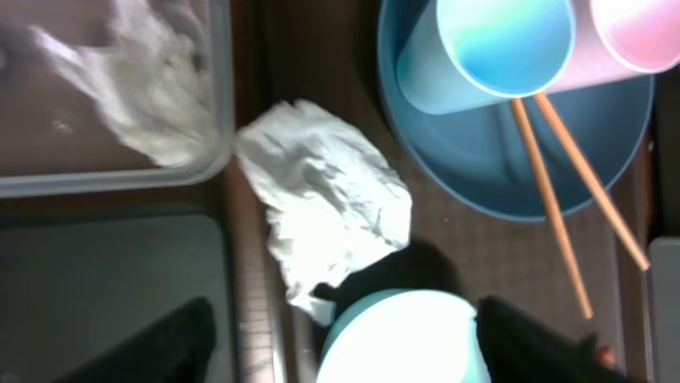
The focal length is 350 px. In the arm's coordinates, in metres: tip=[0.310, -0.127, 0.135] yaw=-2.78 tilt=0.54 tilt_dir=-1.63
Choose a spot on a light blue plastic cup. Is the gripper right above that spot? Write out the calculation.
Light blue plastic cup: at (485, 54)
Where the gripper would land: (294, 255)
Error right in the picture ≈ 0.113 m
Error up in the picture ≈ 0.124 m
Picture right, in the arm's axes = (cos(yaw), sin(yaw)) = (cos(-2.78), sin(-2.78)) = (-0.935, -0.354)
Picture up, in the arm's axes = (-sin(yaw), cos(yaw)) = (0.354, -0.935)
Move = error right × picture right + error up × picture up = 0.113 × (-0.935, -0.354) + 0.124 × (0.354, -0.935) = (-0.062, -0.156) m
Target = tip + move = (0.310, -0.127) + (-0.062, -0.156) = (0.248, -0.283) m
Length of the move = √((-0.062)² + (-0.156)²) = 0.168 m
Lined up (within 0.02 m)? 0.168 ≥ 0.02, so no
